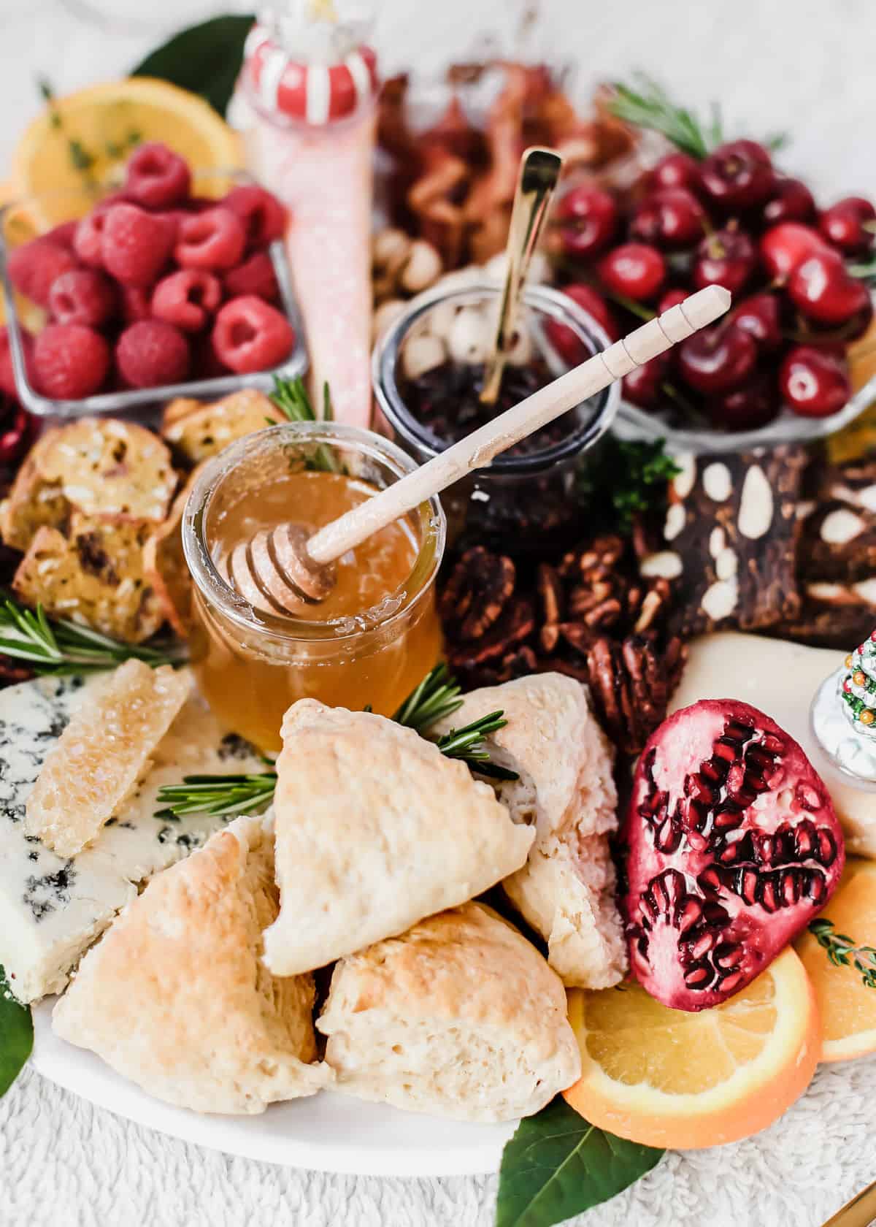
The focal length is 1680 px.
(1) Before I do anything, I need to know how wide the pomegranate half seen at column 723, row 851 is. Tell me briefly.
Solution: I'd say 74 millimeters.
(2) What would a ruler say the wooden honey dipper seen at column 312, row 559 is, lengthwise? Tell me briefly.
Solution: Estimated 135 millimeters.
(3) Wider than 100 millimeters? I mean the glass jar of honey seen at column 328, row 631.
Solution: no
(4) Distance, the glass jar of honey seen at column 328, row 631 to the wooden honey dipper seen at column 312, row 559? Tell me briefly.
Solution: 21 millimeters
